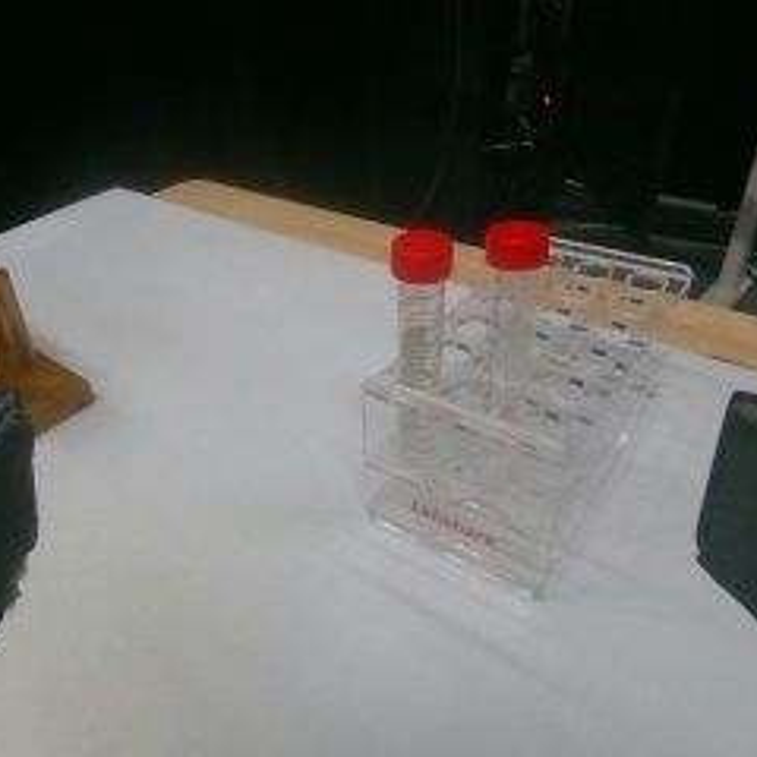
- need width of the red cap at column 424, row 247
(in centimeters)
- 2.0 centimeters
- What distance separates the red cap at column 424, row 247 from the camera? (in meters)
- 0.229 meters
